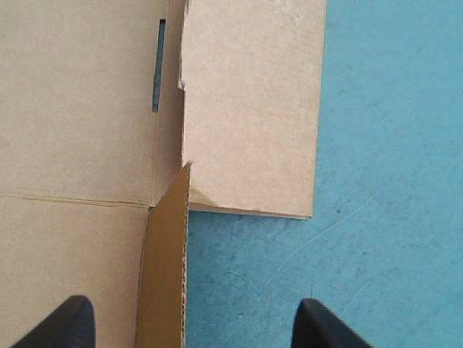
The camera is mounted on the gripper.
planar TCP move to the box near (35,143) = 0.10 m left, 0.01 m up.
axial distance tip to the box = 0.18 m.
